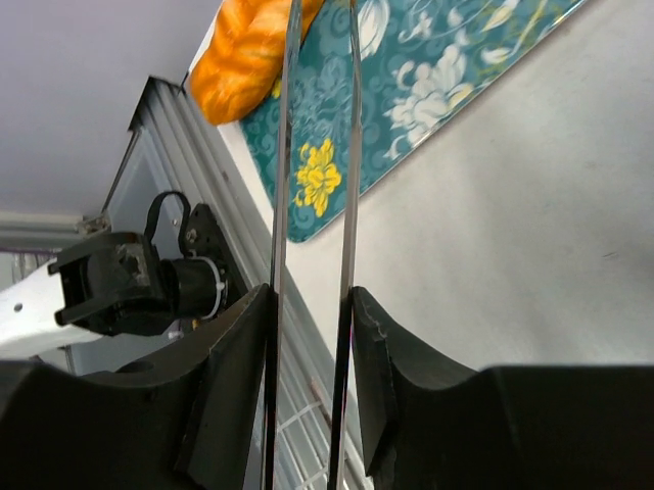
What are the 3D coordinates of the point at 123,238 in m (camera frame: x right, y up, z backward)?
(-0.176, 0.011, -0.343)

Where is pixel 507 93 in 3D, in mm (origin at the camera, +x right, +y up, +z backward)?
(110, 96, -242)

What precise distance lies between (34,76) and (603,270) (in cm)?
60.9

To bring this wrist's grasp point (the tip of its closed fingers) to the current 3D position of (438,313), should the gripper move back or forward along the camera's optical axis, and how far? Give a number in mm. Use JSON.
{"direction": "forward", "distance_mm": 121}

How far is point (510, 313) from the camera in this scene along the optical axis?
239mm

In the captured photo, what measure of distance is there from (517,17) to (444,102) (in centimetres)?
6.1

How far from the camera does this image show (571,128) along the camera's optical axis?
0.718 ft

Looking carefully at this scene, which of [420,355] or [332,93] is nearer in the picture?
[420,355]

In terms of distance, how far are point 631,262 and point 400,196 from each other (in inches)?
5.67

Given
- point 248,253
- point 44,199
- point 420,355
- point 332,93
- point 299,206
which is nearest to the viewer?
point 420,355

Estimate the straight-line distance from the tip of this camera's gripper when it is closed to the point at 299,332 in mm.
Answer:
234

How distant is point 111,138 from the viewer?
0.59 m

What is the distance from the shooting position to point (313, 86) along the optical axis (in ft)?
1.14

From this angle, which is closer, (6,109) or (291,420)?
(291,420)

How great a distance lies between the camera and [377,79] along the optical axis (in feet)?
0.99

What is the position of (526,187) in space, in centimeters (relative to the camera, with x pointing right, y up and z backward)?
(11.8, 3.8, -23.4)

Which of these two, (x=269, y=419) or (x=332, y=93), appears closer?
(x=269, y=419)

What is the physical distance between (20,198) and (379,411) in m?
0.70

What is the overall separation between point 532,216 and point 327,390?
0.22 meters

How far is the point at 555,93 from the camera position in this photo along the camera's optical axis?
22.5cm

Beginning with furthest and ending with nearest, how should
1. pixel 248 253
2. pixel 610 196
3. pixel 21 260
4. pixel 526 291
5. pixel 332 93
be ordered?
pixel 21 260
pixel 248 253
pixel 332 93
pixel 526 291
pixel 610 196

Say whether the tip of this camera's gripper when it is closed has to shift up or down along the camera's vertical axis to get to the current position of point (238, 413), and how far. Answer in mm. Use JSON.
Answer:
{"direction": "down", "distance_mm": 23}

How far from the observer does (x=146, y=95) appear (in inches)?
22.91

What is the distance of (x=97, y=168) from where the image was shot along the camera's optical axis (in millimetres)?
619

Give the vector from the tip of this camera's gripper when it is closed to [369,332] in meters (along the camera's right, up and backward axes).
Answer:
(0.017, -0.004, 0.050)

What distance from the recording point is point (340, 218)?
0.33 m
